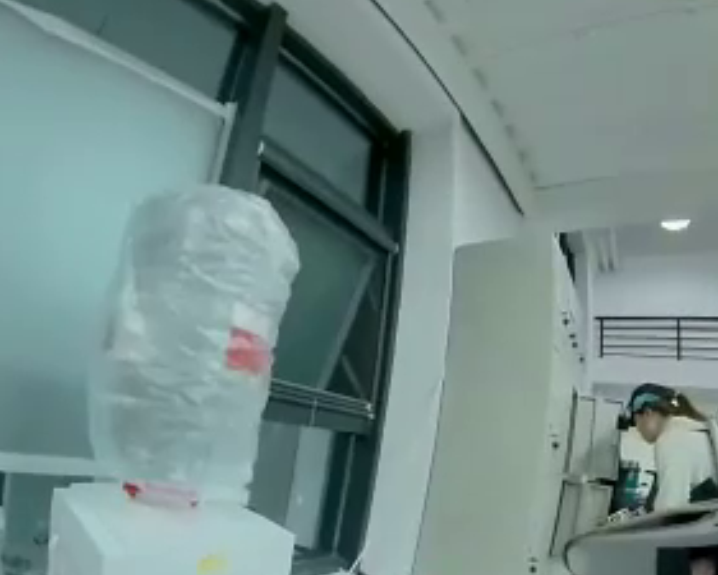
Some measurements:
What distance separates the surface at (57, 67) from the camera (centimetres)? 86.8
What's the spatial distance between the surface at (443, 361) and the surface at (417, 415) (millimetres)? 244
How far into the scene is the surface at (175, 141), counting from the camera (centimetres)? 115.3
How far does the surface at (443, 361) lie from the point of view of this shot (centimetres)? 160.0
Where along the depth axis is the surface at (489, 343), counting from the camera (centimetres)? 152.3
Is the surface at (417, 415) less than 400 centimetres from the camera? Yes
